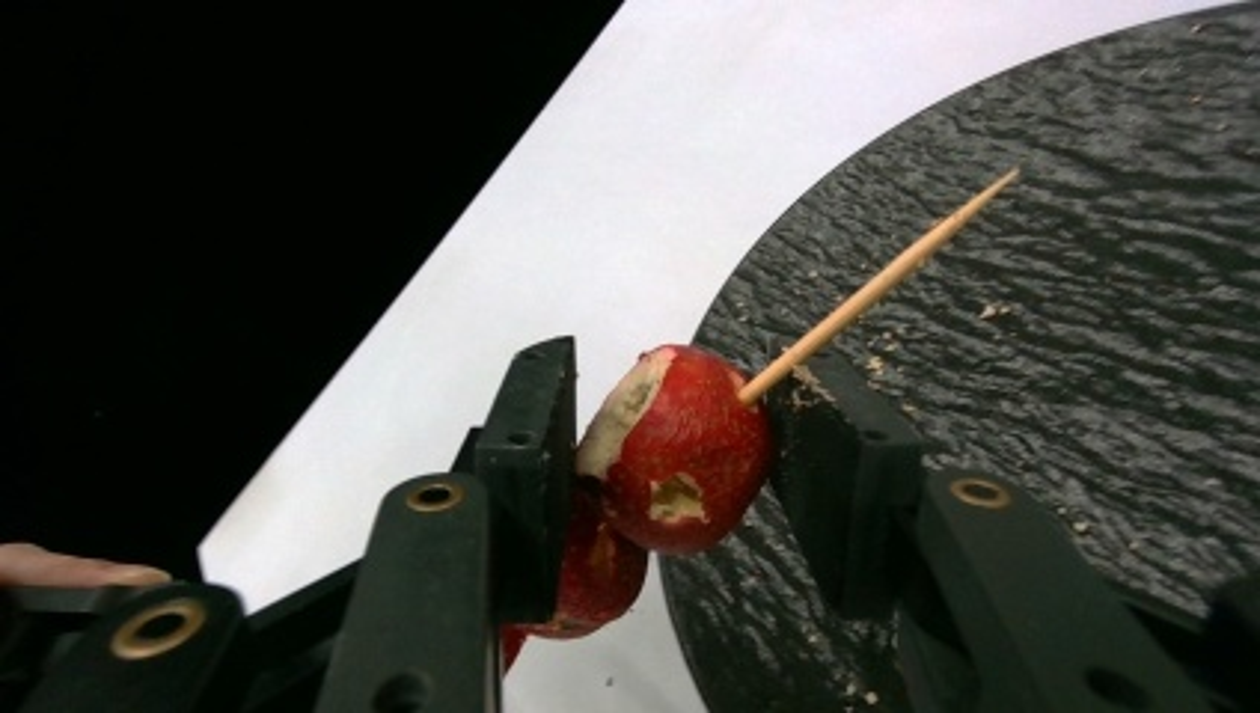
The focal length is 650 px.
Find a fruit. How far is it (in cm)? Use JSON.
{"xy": [676, 453], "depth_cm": 9.0}
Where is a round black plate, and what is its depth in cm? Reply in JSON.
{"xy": [1062, 352], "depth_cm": 14.6}
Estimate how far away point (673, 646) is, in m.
0.178
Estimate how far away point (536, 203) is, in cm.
40.6
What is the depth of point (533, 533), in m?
0.072
